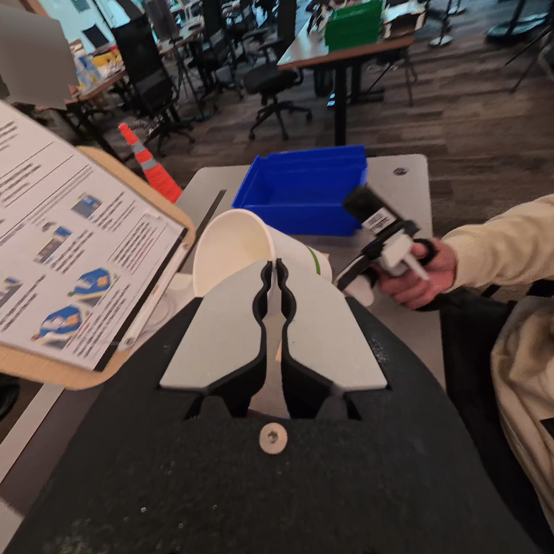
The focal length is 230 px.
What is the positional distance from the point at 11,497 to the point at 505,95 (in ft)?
11.07

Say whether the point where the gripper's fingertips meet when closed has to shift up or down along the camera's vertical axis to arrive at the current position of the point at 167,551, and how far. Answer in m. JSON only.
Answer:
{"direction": "down", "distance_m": 0.052}

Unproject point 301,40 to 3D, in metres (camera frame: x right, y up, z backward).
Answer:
(0.172, 1.626, -1.600)

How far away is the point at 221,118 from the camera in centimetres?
305.2

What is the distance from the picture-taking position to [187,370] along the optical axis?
0.219ft

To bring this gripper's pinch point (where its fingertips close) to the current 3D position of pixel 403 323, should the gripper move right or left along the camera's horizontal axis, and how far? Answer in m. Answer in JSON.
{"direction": "right", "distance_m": 0.223}

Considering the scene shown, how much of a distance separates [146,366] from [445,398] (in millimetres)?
82

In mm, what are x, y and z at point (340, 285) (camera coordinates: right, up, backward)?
(82, -11, -304)

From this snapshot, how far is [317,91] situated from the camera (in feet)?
7.67

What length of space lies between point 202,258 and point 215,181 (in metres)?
0.72

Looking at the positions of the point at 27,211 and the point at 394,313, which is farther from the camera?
the point at 394,313

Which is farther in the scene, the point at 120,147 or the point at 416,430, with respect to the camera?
the point at 120,147

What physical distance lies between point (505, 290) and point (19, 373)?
1588 mm

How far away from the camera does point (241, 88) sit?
11.392 ft

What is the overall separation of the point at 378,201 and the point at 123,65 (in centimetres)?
318.6

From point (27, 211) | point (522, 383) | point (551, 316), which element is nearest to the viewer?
point (27, 211)

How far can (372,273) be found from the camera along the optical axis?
0.34 meters

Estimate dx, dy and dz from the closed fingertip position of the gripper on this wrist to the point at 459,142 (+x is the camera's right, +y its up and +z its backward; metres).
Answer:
(1.373, 1.001, -1.601)

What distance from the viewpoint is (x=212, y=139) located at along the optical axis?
2762 millimetres

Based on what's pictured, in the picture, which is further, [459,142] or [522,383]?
[459,142]

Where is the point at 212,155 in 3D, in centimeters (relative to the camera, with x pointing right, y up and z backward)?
(-70.1, 131.6, -252.6)

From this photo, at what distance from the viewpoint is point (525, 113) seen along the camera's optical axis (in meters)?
1.75

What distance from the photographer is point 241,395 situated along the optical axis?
0.07 m

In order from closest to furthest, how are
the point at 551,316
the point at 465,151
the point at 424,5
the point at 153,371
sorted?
the point at 153,371 < the point at 551,316 < the point at 465,151 < the point at 424,5

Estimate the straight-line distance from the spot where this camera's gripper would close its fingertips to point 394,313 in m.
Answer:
0.36

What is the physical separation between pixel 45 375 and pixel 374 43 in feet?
6.23

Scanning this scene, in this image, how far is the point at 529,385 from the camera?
36.5 centimetres
